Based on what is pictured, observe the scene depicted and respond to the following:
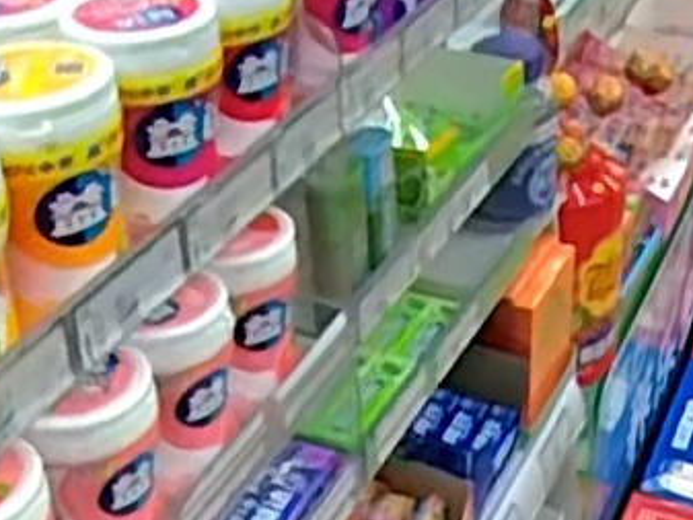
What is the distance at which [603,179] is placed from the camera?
3.575ft

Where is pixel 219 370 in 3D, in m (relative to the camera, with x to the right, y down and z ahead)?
(-0.050, 0.044, 0.518)

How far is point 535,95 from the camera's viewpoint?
2.771 feet

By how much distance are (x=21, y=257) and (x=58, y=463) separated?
77 millimetres

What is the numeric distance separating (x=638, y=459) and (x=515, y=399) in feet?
2.190

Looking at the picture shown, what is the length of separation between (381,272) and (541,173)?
258 millimetres

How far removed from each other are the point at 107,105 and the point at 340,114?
0.527 feet

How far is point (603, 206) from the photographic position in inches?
43.03

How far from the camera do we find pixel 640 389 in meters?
1.536

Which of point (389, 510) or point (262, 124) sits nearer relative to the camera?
point (262, 124)

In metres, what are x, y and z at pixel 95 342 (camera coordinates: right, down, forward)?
(-0.081, 0.027, 0.424)

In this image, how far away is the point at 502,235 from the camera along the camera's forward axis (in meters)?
0.869

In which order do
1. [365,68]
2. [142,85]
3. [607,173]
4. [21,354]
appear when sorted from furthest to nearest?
[607,173] → [365,68] → [142,85] → [21,354]

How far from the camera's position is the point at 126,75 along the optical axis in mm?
440

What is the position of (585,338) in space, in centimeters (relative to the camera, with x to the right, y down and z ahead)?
(20.2, 6.6, 109.5)

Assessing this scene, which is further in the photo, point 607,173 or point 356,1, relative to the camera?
point 607,173

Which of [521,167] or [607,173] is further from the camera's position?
[607,173]

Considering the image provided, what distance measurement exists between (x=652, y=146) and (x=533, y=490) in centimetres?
54.9

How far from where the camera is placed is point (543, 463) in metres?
0.954

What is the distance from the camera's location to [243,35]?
1.619ft

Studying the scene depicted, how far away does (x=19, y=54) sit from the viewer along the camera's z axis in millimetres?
426

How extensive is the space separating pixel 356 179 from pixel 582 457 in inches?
36.49

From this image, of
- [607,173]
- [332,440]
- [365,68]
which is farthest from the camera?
[607,173]
